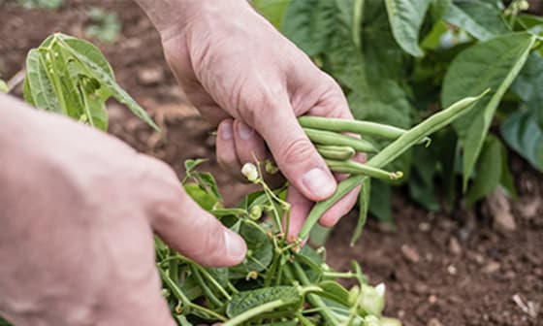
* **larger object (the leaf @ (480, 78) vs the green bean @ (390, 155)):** green bean
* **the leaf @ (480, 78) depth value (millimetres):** 707
